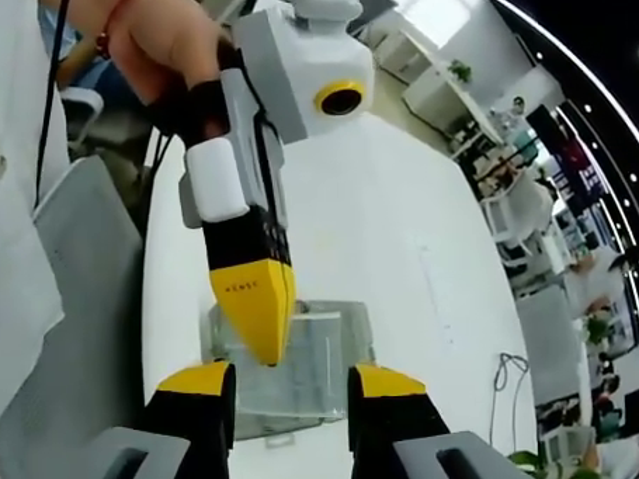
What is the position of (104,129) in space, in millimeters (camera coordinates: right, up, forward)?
(-652, 339, 693)

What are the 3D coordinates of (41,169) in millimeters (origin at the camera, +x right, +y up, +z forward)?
(-194, 50, 136)

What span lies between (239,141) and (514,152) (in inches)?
157.32

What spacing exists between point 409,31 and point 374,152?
193.38 inches

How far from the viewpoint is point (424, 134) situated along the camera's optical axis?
3.574m

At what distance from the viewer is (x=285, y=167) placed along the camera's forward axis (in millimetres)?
535

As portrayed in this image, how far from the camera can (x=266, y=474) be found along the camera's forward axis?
0.271m

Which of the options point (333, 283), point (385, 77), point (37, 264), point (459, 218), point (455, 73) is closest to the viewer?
point (37, 264)

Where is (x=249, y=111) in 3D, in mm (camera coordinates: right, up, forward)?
(-31, 58, 124)

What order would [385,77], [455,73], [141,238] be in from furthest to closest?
1. [385,77]
2. [455,73]
3. [141,238]

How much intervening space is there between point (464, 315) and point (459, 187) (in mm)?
607

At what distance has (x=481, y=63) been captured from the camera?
448.3cm

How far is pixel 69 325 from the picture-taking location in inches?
6.77

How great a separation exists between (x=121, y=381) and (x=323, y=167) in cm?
52.0

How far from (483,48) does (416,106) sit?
275.6cm

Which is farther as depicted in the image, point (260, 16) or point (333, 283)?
point (333, 283)

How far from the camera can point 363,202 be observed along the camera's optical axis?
0.622 m

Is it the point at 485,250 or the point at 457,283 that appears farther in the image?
the point at 485,250

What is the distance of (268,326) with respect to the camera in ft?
0.376

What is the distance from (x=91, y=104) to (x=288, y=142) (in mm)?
687

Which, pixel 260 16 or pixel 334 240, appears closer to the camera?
pixel 260 16

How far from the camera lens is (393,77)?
4292 millimetres

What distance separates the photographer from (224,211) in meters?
0.106
